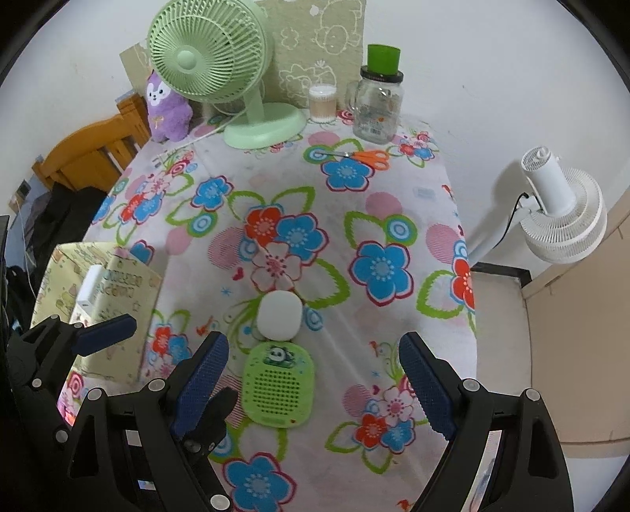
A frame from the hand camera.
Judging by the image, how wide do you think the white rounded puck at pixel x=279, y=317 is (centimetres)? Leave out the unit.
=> 4.8
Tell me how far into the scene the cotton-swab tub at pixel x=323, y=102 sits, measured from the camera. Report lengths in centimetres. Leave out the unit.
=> 39.5
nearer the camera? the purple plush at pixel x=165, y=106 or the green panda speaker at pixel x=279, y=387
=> green panda speaker
